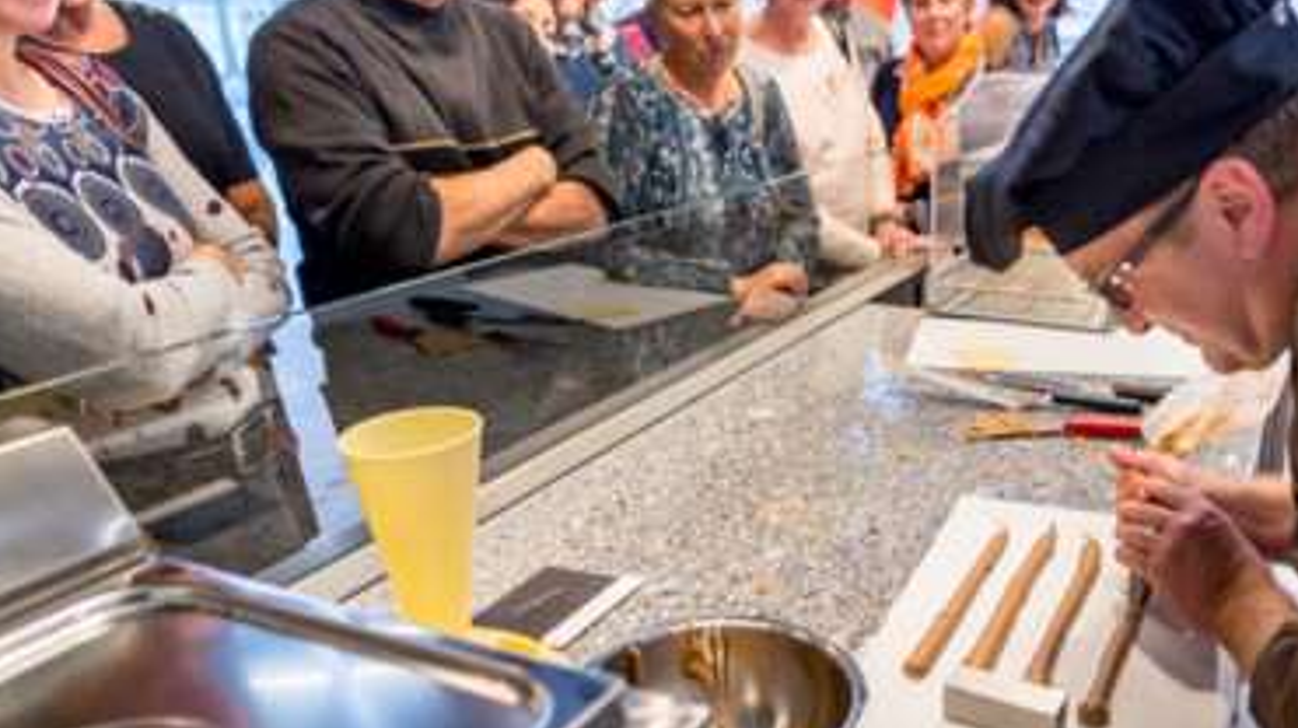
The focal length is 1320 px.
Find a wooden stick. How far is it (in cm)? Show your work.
Position in the image: (1065, 614)
Opposite edges: (1037, 684), (1096, 540)
Apparent span = √((1096 - 1037)² + (684 - 540)²) = 156 px
True span ≈ 11.4 cm
Distance = focal length × true span / apparent span = 1320 × 11.4 / 156 = 96.5 cm
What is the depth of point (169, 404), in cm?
106.2
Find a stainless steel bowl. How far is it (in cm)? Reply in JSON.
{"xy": [764, 712], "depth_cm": 90.9}
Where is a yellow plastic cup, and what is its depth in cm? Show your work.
Position in the image: (421, 505)
Opposite edges: (407, 411), (439, 628)
Apparent span = √((439 - 407)² + (628 - 411)²) = 219 px
True span ≈ 14.2 cm
Distance = focal length × true span / apparent span = 1320 × 14.2 / 219 = 85.6 cm
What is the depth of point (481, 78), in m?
1.900
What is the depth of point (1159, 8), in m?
0.889
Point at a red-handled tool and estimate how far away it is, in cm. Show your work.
Position in the image: (1051, 425)
Opposite edges: (967, 425), (1138, 428)
Apparent span = √((1138 - 967)² + (428 - 425)²) = 171 px
True span ≈ 18.4 cm
Distance = focal length × true span / apparent span = 1320 × 18.4 / 171 = 142.0 cm
